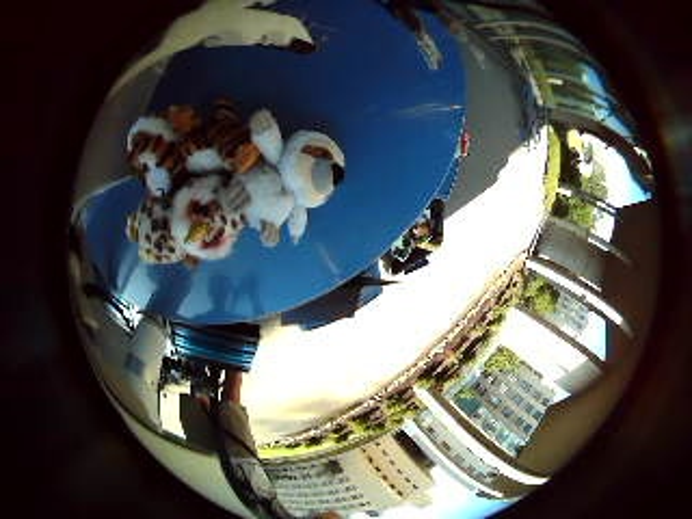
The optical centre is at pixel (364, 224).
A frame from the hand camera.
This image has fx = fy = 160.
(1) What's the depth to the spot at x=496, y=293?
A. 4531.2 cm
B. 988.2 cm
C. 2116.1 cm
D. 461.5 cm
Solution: D
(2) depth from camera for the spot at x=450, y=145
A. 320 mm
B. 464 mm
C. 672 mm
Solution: A
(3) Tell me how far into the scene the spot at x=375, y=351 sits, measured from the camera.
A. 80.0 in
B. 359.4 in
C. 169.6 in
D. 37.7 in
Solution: A
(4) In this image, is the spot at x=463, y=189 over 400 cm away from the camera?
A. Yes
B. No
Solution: B
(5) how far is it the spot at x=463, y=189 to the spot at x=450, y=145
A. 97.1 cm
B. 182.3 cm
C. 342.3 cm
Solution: B
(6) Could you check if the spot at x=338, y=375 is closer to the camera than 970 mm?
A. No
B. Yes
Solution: A
